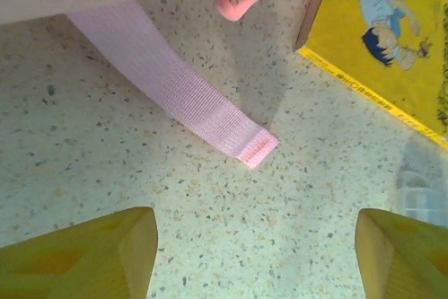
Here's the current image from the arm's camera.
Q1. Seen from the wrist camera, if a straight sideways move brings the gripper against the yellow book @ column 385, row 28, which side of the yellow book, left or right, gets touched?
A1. left

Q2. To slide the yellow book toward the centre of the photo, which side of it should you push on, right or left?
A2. right

